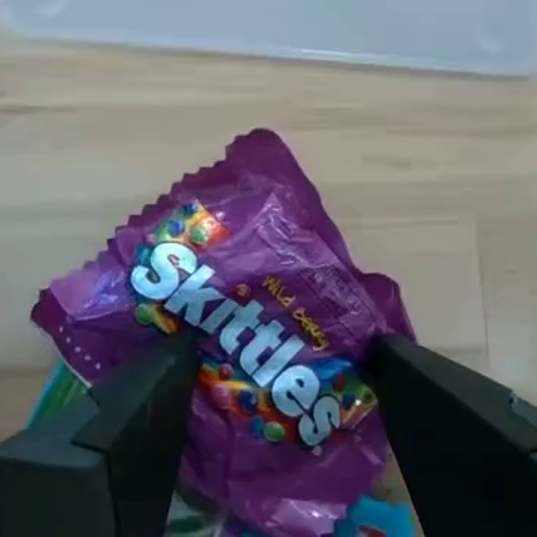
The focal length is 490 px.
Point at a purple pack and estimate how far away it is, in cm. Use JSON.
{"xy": [224, 266], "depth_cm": 10.4}
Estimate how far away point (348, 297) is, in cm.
10.5
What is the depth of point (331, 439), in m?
0.104
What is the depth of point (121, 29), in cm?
12.6
